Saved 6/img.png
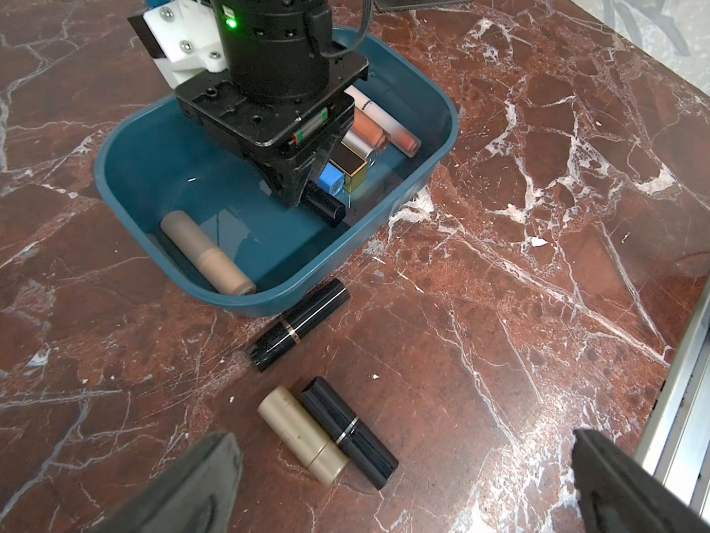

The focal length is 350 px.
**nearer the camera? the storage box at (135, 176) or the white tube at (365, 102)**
Should be the storage box.

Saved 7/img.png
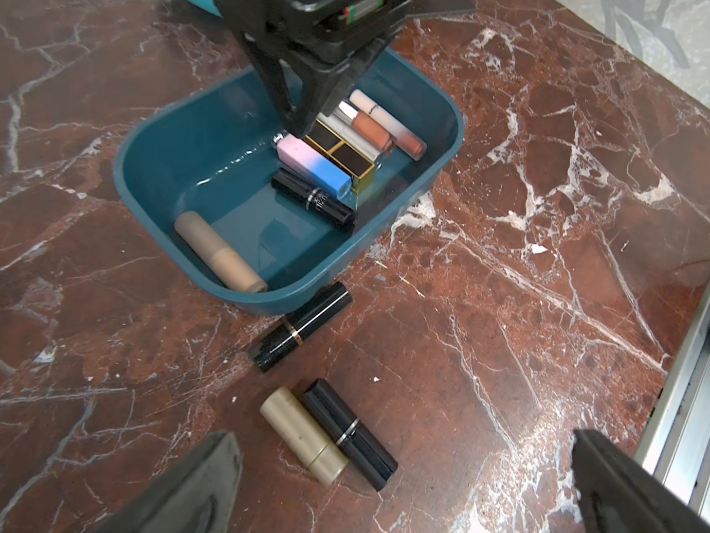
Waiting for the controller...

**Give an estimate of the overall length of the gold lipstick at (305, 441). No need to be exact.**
I'd guess 6 centimeters.

